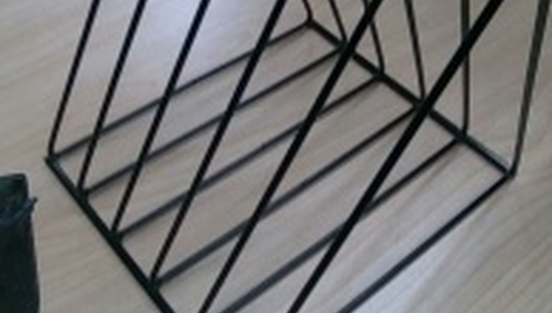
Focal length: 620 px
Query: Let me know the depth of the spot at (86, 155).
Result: 29.7 centimetres.
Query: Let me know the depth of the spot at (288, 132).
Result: 34.2 centimetres.
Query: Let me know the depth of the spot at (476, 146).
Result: 34.5 centimetres.
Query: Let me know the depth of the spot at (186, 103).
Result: 35.2 centimetres.
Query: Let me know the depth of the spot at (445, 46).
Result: 40.1 centimetres.
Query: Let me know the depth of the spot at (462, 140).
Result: 34.9 centimetres.
